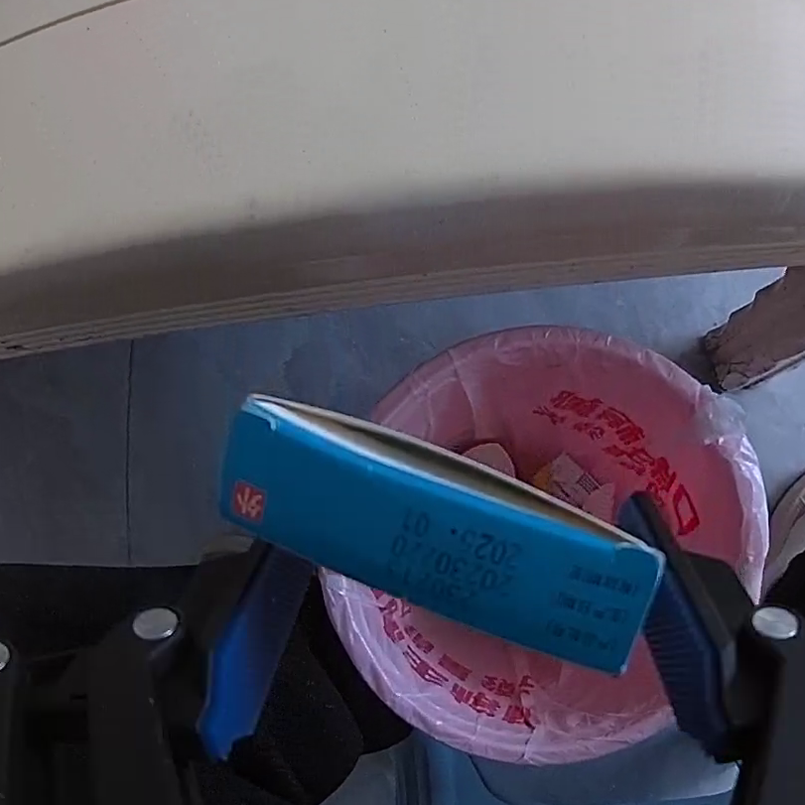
The real-world width of the blue box is close to two centimetres.
From the viewpoint of this photo, the blue box is seven centimetres away.
The distance from the camera to the table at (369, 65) comes out to eighteen centimetres.
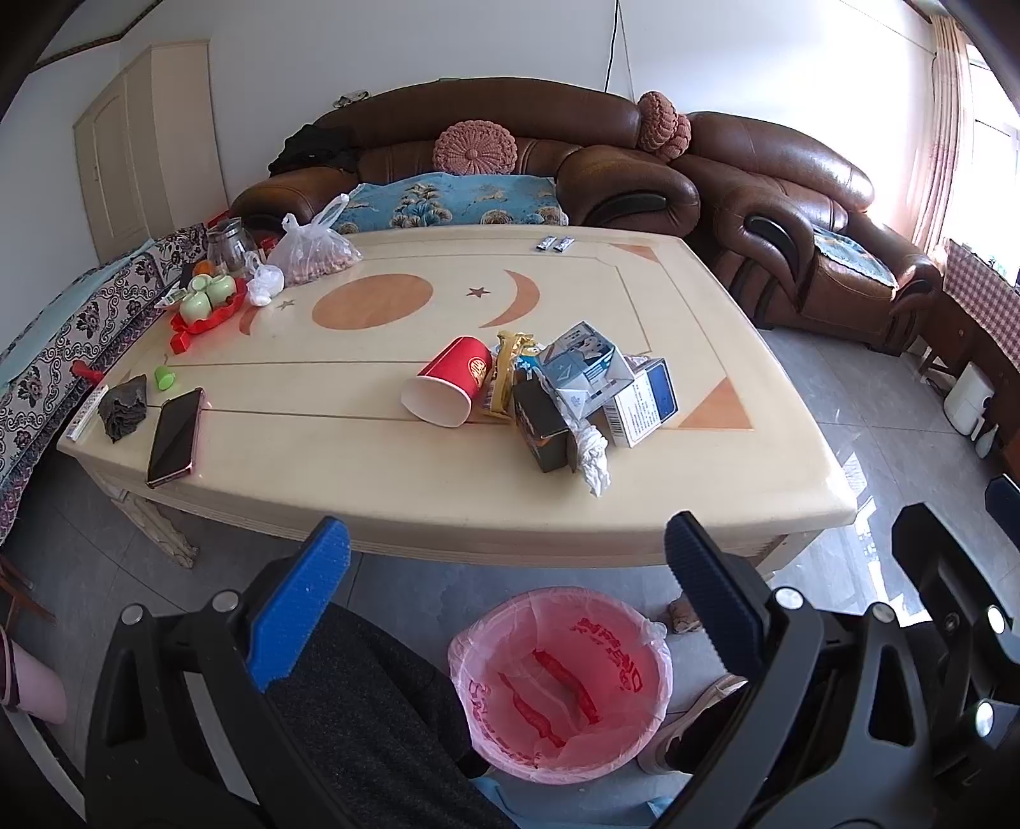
From the viewpoint of this photo, the desk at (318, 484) is thirty-four centimetres away.
The distance from the camera to the phone comes out to thirty-six centimetres.
